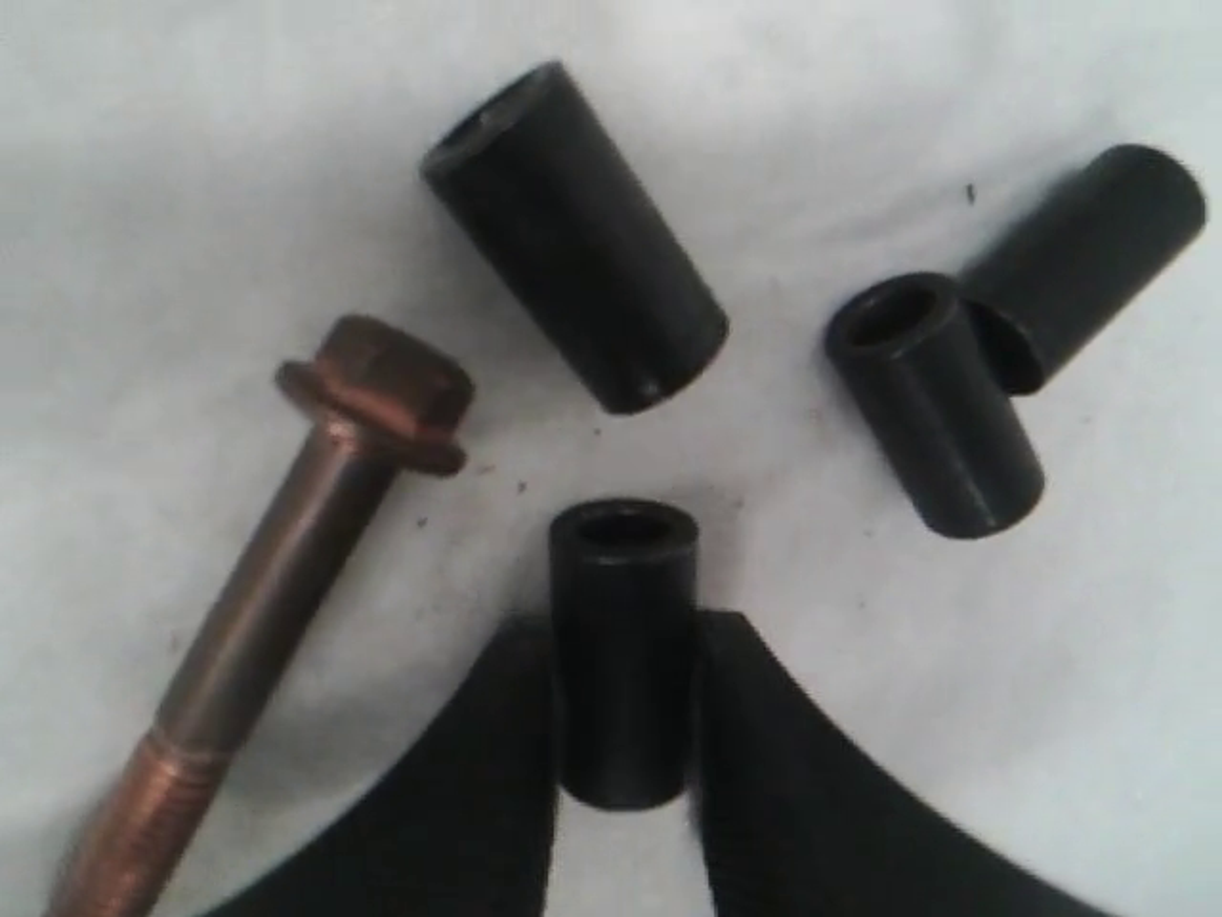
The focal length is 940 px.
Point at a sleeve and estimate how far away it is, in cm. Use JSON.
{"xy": [621, 575], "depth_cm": 10.1}
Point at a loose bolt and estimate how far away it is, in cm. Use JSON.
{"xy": [285, 591], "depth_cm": 9.5}
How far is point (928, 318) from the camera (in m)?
0.12
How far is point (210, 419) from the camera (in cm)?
9.9
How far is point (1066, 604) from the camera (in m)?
0.16
